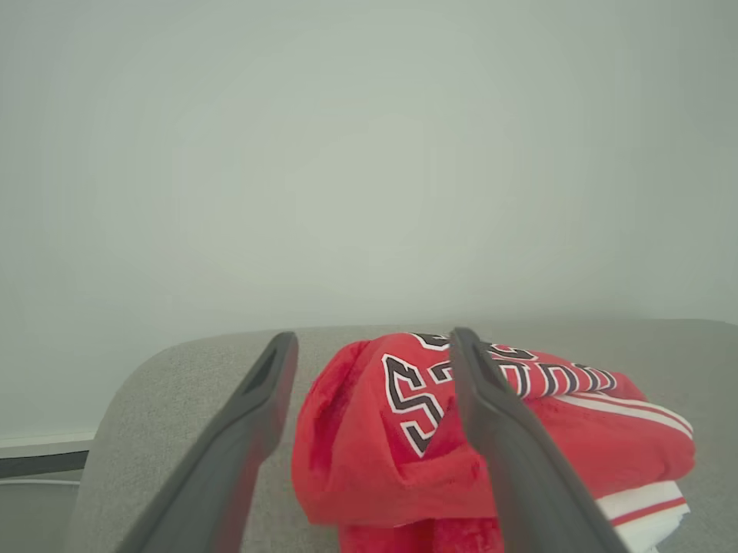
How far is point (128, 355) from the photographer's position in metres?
0.505

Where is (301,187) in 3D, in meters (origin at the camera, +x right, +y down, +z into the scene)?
(-0.081, -0.105, 0.461)

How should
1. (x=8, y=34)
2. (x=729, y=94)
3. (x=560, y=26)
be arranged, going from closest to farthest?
(x=8, y=34)
(x=560, y=26)
(x=729, y=94)

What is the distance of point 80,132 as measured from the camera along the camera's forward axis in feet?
1.213

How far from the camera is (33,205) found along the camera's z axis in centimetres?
38.7

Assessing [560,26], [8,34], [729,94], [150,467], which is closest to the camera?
[150,467]

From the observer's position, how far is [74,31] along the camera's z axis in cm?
33.3

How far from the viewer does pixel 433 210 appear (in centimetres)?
52.9

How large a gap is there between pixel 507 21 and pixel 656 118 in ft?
0.967

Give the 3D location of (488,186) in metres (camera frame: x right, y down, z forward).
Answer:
(0.164, -0.124, 0.532)

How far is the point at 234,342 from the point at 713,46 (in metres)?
0.706

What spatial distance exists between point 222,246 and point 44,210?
0.179 meters

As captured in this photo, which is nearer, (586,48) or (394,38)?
(394,38)

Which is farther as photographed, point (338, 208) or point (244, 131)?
point (338, 208)

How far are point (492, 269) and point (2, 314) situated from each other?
2.167 feet

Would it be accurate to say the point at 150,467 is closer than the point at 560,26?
Yes

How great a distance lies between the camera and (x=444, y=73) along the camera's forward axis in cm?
44.0

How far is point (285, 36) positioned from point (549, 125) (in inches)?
13.52

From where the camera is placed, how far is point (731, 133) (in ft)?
1.883

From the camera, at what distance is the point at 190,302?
19.46 inches

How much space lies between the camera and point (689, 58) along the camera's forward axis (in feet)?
1.670

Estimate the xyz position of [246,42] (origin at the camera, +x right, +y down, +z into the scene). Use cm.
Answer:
(-11.8, -22.4, 37.6)

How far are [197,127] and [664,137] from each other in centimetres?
64.3
